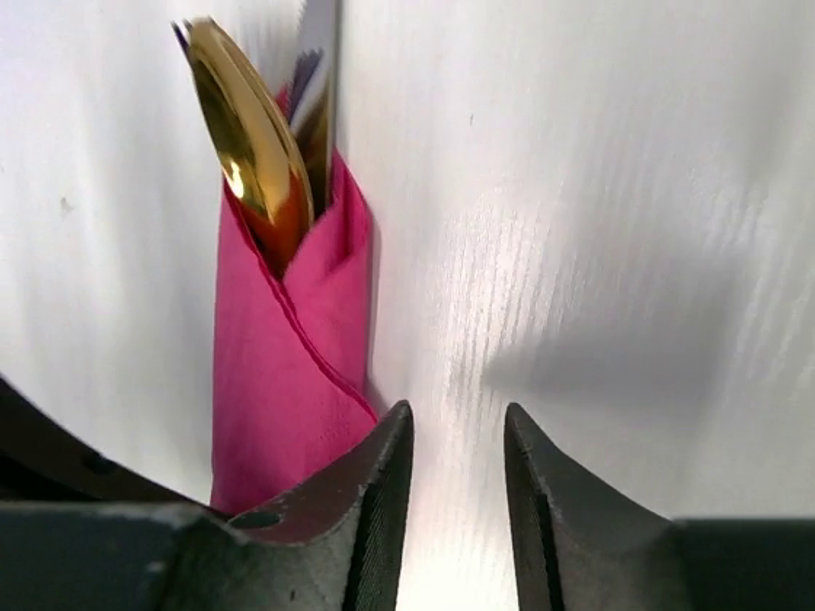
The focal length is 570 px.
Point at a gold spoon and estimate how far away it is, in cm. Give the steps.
Location: (253, 141)
Edge pixels: (219, 156), (287, 127)
Size in the image = √((287 - 219)² + (156 - 127)²) = 74 px
Physical size ≈ 2.0 cm
Depth = focal length × physical size / size in the image = 570 × 2.0 / 74 = 15.4 cm
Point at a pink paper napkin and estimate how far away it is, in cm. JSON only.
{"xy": [293, 410], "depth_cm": 19.2}
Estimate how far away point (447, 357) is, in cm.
16.6
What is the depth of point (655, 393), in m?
0.137
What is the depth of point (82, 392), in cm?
28.7
